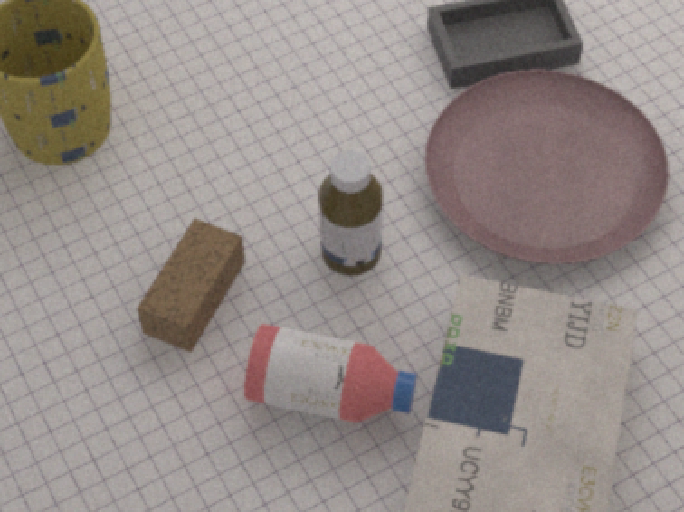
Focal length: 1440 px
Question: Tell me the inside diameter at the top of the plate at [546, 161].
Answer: 19.8 cm.

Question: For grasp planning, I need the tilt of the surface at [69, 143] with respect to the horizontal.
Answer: 84 deg.

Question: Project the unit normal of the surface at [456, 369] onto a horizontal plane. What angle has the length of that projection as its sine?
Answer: 0 deg.

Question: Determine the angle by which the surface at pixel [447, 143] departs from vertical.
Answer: 67 deg.

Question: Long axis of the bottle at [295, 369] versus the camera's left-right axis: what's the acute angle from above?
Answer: 13 deg.

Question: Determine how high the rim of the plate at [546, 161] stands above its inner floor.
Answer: 1.6 cm.

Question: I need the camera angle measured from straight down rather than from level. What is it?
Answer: 34 deg.

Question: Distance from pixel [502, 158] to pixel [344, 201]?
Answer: 19.0 cm.

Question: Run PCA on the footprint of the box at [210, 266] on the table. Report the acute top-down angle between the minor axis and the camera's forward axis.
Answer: 65 deg.

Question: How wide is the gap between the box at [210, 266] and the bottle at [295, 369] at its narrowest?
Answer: 5.1 cm.

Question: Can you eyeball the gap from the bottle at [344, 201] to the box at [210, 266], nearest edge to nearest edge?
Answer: 6.1 cm.

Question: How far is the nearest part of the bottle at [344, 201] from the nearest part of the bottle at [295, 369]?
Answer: 7.9 cm.

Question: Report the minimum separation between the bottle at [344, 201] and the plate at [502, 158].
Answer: 5.2 cm.

